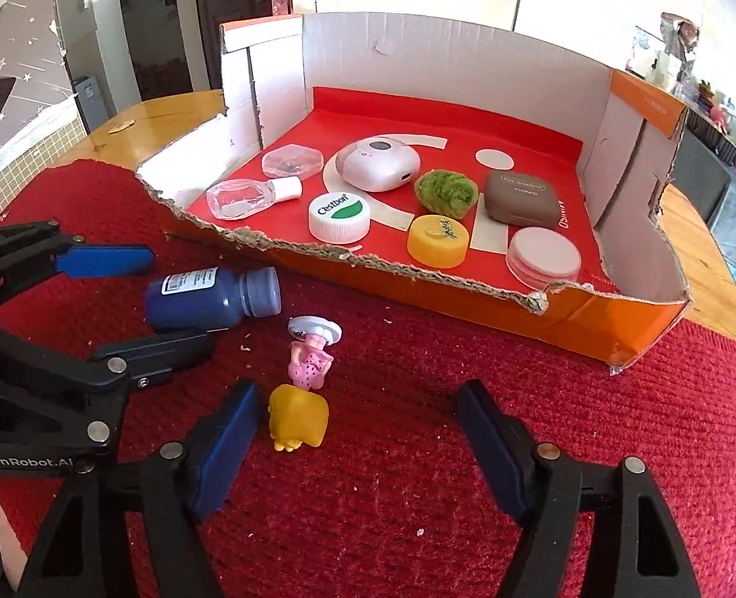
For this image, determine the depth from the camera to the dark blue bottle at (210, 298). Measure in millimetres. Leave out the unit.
116
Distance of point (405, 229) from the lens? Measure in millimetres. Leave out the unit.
172
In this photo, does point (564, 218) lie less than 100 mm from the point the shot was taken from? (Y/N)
N
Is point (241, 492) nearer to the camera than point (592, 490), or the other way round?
point (592, 490)
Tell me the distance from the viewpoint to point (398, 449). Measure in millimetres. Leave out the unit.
107
